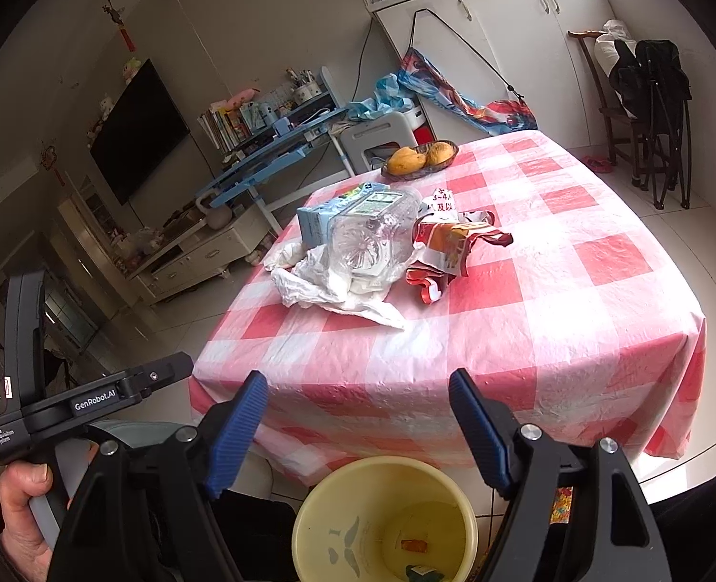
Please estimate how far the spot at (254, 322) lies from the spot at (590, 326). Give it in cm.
31.9
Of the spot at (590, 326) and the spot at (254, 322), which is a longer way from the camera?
spot at (254, 322)
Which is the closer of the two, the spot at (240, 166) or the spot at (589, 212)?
spot at (589, 212)
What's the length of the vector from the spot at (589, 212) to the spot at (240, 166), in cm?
125.2
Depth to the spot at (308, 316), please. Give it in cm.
28.1
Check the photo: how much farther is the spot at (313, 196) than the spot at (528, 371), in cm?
45.1
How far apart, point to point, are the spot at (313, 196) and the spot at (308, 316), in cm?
38.8
